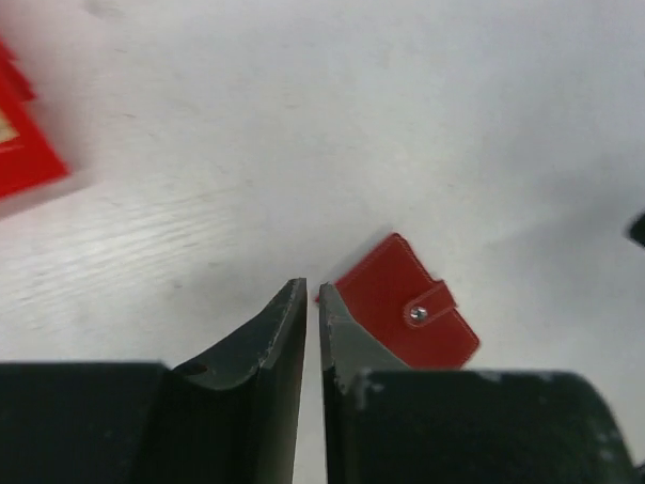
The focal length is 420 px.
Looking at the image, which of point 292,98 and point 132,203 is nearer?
point 132,203

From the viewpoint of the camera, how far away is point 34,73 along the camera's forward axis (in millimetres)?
239

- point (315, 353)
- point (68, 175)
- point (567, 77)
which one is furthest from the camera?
point (567, 77)

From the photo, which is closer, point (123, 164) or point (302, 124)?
point (123, 164)

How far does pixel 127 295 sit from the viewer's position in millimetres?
246

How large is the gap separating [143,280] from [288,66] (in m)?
0.166

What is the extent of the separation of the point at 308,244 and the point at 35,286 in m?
0.159

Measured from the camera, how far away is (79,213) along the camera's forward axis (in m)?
0.242

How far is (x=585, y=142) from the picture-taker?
350 millimetres

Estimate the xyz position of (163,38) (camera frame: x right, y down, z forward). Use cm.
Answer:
(-9.8, -12.6, 26.0)

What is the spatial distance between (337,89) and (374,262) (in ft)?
0.400

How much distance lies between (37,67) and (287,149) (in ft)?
0.493

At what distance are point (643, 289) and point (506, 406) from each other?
0.423 m

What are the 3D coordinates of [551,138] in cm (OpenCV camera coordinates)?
(18.8, -8.5, 34.0)

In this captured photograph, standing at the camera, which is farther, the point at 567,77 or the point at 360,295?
the point at 567,77

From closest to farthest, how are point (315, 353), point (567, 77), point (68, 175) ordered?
1. point (68, 175)
2. point (315, 353)
3. point (567, 77)

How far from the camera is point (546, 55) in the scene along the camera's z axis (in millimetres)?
343

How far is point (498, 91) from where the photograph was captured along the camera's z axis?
1.074 feet

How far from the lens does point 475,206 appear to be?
31.6 cm

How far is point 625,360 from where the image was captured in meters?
0.350

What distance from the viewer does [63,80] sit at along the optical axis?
0.243 m

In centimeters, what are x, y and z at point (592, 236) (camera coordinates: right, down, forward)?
(22.6, -0.4, 34.7)

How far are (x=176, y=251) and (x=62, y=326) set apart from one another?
0.074 m
